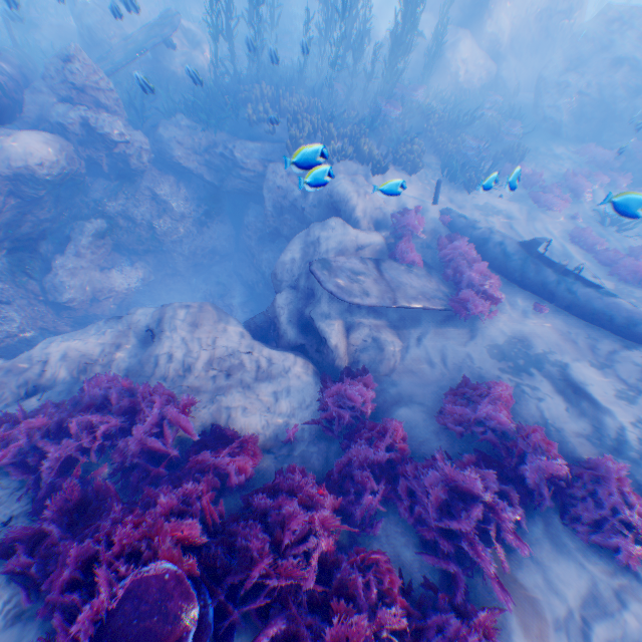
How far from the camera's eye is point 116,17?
30.9 feet

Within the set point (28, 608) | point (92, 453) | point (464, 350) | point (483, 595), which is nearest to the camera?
point (28, 608)

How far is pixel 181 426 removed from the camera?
212 inches

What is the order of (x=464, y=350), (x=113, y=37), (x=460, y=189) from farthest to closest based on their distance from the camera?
(x=113, y=37) → (x=460, y=189) → (x=464, y=350)

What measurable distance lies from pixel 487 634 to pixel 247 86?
710 inches

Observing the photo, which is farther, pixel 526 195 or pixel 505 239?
pixel 526 195

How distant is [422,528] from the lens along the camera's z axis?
4.62 metres

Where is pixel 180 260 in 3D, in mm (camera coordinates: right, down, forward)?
(-6095, -2625, 13883)

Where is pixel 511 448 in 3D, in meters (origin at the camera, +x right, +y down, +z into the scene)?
(3.19, 2.14, 5.38)

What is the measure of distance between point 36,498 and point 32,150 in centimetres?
909

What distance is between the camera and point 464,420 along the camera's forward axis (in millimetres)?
5938

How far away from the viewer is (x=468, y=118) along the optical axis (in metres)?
14.3

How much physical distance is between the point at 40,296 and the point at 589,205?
68.9 feet

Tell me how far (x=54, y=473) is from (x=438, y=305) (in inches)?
315

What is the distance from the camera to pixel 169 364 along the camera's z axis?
7191mm

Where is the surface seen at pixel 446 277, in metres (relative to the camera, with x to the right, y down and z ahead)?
(3.62, -1.26, 9.24)

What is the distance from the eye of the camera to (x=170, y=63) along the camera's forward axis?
14102 mm

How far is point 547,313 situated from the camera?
27.8 feet

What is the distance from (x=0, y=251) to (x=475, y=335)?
1348 cm

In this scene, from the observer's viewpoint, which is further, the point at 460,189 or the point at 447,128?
the point at 447,128

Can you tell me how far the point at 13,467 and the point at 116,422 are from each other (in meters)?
1.33

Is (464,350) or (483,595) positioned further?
(464,350)

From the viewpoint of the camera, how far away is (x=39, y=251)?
10523 millimetres
